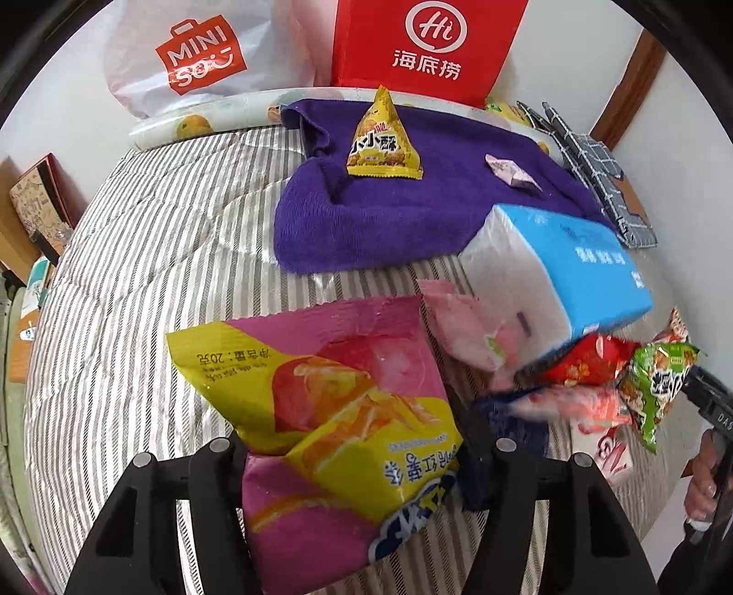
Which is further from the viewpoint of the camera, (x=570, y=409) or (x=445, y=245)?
(x=445, y=245)

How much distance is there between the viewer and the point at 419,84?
0.917 feet

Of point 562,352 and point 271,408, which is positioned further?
point 562,352

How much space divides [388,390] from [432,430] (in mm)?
18

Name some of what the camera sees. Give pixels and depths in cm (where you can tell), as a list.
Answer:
- red paper bag [431, 46]
- yellow triangular snack [383, 142]: 19.6 cm
- small pink packet [511, 176]: 24.6 cm
- purple towel [390, 215]: 14.4 cm
- white plastic bag [197, 60]

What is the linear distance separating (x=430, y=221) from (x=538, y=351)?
93 millimetres

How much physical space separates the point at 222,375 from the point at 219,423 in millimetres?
66

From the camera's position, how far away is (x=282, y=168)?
8.48 inches

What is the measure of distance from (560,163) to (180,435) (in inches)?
23.47

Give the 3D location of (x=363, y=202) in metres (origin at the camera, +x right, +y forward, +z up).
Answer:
(0.001, 0.192, 0.083)

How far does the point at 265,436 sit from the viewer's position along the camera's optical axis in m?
0.067

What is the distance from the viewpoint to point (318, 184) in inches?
5.78

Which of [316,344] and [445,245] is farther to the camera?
[445,245]

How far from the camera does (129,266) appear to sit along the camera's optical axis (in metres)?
0.148

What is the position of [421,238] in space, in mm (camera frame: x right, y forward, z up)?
(35, 158, 47)

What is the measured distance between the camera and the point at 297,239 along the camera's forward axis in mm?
146

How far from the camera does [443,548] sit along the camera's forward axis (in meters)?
0.097

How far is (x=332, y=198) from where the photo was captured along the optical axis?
0.507 feet
